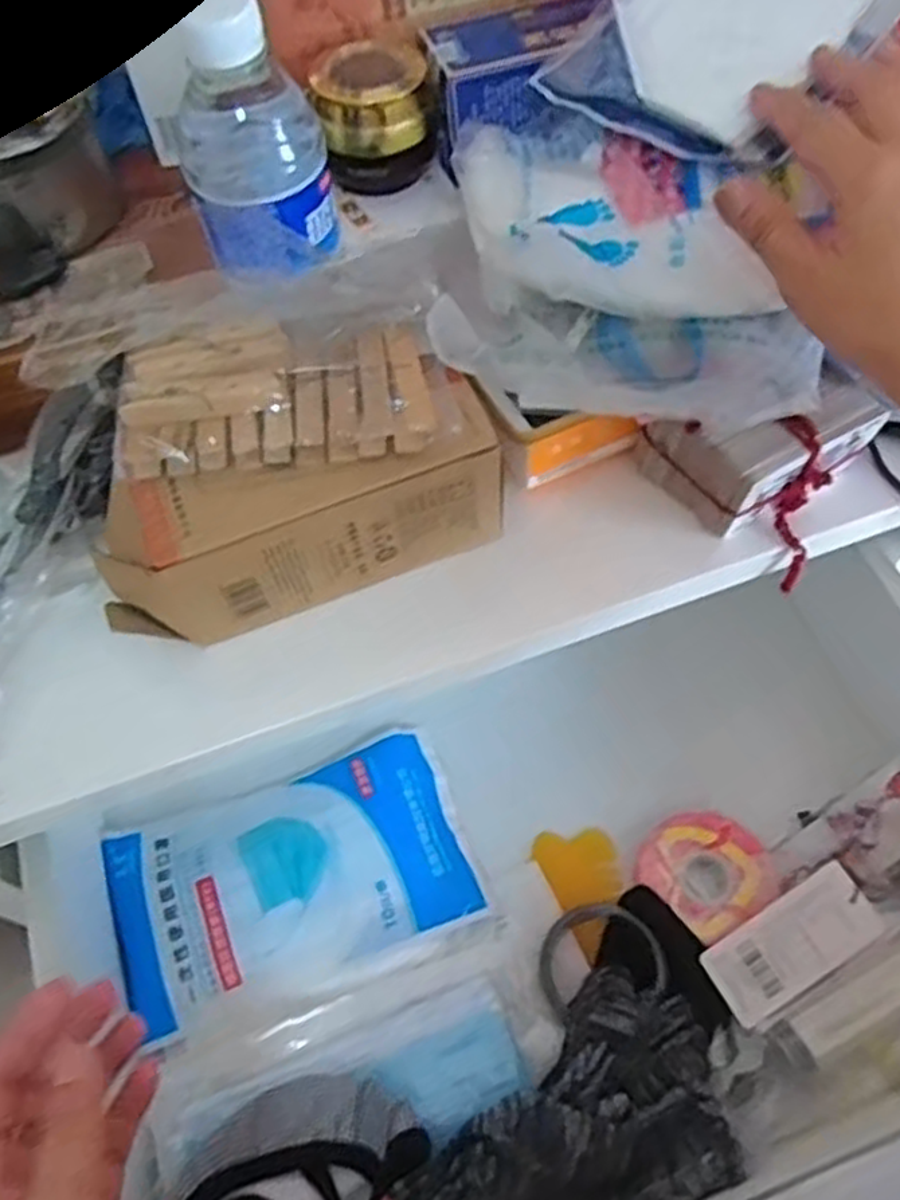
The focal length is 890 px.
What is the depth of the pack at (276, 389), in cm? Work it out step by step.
Opposite edges: (117, 407), (427, 379)
True span: about 14.1 cm
Apparent span = sqrt((427 - 117)^2 + (407 - 379)^2) = 311 px
Distance = focal length * true span / apparent span = 890 * 14.1 / 311 = 40.4 cm
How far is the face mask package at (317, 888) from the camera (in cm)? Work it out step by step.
Opposite edges: (118, 954), (457, 825)
True span: about 21.7 cm
Apparent span = sqrt((457 - 118)^2 + (954 - 825)^2) = 363 px
Distance = focal length * true span / apparent span = 890 * 21.7 / 363 = 53.2 cm
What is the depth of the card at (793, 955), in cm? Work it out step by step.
Opposite edges: (722, 996), (865, 894)
True span: about 9.8 cm
Apparent span = sqrt((865 - 722)^2 + (996 - 894)^2) = 176 px
Distance = focal length * true span / apparent span = 890 * 9.8 / 176 = 49.6 cm
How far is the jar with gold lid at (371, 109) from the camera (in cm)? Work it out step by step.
Opposite edges: (371, 40), (371, 195)
True span: about 8.1 cm
Apparent span = 195 - 40 = 155 px
Distance = focal length * true span / apparent span = 890 * 8.1 / 155 = 46.5 cm
